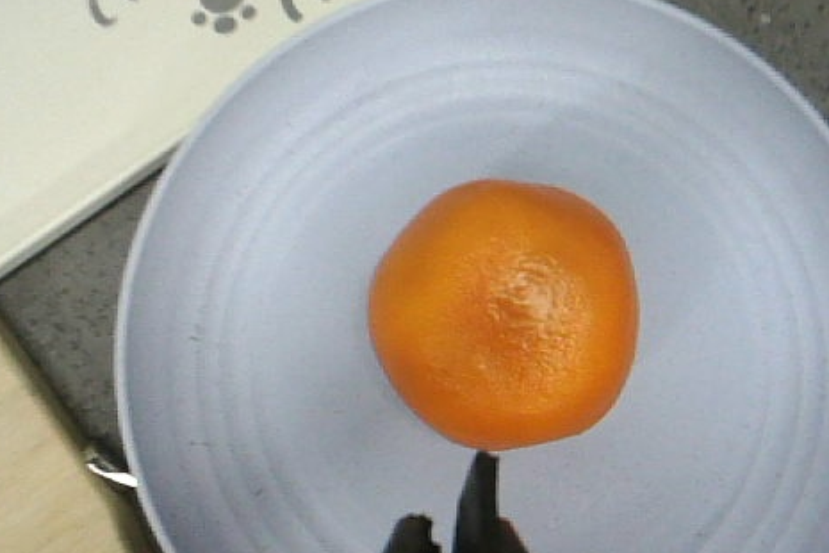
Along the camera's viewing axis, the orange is 21.8 cm out.
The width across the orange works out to 7.0 cm.
